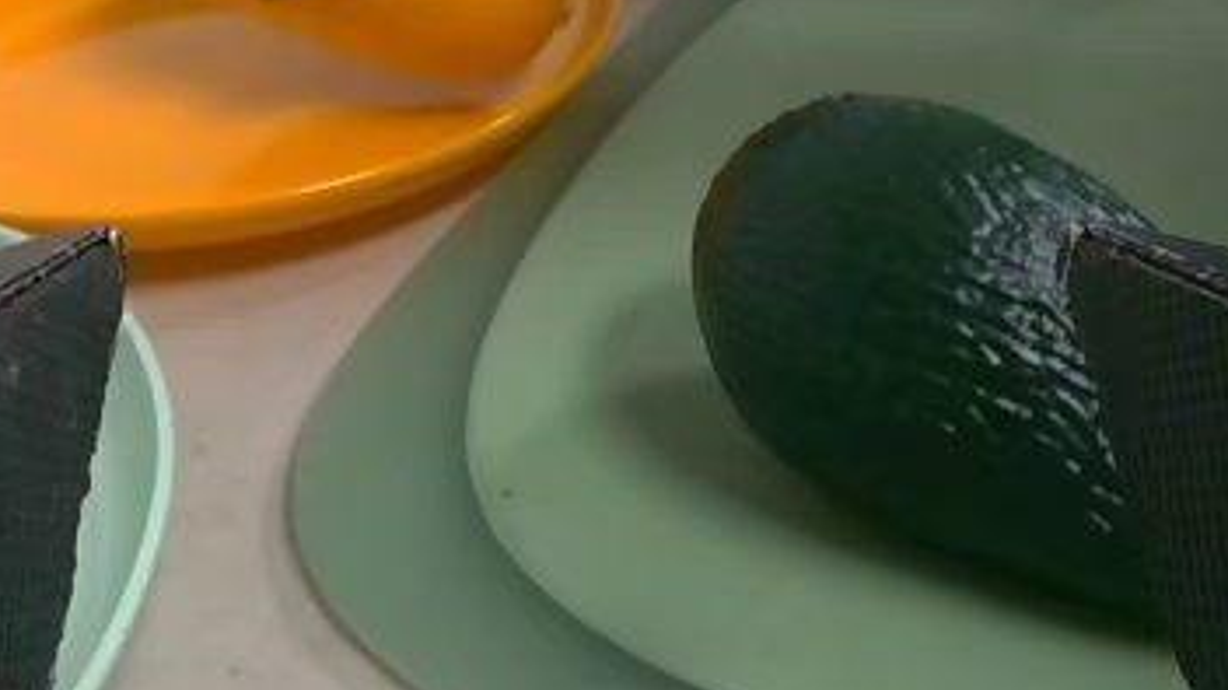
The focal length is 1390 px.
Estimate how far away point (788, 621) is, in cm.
18.1
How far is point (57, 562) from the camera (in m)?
0.088
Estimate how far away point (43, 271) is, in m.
0.088
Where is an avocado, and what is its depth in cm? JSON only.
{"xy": [883, 236], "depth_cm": 17.2}
